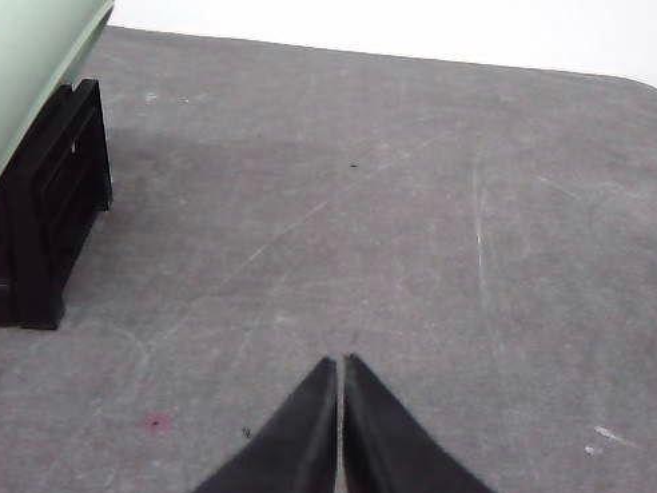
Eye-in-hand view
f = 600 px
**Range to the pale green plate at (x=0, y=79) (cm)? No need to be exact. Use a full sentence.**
The pale green plate at (x=0, y=79) sits 20 cm from the camera.

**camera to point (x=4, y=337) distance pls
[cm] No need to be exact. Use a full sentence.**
The range from the camera to point (x=4, y=337) is 28 cm.

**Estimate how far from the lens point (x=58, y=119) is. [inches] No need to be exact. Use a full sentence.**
The camera sees point (x=58, y=119) at a depth of 11 in.

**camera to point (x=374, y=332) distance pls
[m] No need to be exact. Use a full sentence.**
Point (x=374, y=332) sits 0.31 m from the camera.

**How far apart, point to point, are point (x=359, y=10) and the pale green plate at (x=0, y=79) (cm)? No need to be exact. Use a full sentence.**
The direct distance between point (x=359, y=10) and the pale green plate at (x=0, y=79) works out to 53 cm.

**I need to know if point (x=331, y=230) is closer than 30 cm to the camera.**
No.

